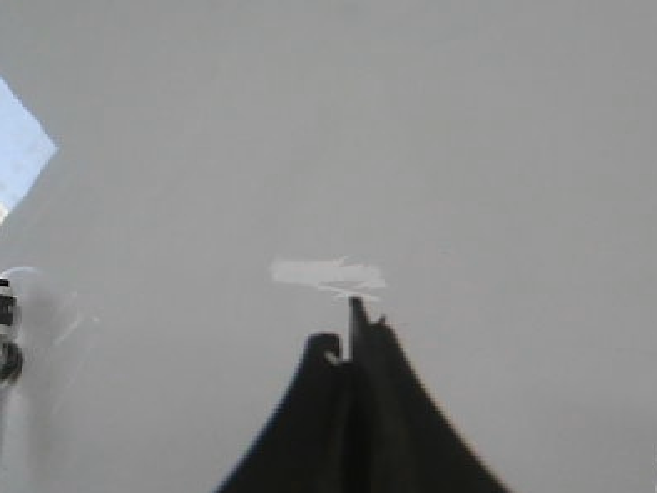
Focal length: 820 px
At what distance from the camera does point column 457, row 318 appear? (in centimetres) 47.6cm
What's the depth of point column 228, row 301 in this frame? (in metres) 0.552m
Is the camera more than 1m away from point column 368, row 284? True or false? False
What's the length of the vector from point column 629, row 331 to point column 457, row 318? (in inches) 3.7in
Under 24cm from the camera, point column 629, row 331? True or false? False
